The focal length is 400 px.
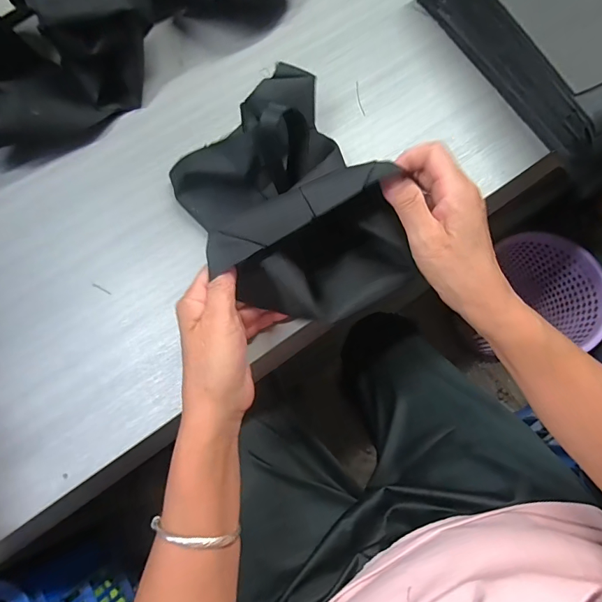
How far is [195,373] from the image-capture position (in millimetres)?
283

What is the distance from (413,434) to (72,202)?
0.456 metres

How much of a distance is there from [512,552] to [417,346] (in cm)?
29.1

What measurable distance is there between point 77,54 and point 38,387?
1.012 feet

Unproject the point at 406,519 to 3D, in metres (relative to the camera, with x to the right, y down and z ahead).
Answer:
(0.111, 0.231, 0.425)

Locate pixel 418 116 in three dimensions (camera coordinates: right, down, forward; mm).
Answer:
(124, -194, 424)

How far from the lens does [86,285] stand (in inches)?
15.00

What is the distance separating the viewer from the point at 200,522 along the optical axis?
10.94 inches

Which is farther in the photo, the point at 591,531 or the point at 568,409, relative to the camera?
the point at 591,531

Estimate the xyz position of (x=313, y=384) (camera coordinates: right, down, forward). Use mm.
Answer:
(32, 218, 1051)

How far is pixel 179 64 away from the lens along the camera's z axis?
0.448 m

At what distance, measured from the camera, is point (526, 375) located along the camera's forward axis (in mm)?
313

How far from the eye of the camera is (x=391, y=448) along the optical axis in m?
0.492

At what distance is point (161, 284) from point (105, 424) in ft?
0.433

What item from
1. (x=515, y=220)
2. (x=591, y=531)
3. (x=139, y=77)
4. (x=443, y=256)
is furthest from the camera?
(x=515, y=220)

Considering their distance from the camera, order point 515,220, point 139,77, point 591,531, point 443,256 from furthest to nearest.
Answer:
point 515,220
point 139,77
point 591,531
point 443,256

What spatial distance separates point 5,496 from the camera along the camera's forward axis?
0.333 m

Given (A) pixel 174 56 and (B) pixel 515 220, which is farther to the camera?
(B) pixel 515 220

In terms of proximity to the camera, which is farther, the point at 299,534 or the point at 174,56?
the point at 174,56

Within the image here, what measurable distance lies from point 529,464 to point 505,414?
6.1 cm

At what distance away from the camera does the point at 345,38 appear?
1.490ft

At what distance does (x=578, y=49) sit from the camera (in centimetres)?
38.0

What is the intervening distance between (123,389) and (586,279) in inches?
36.64
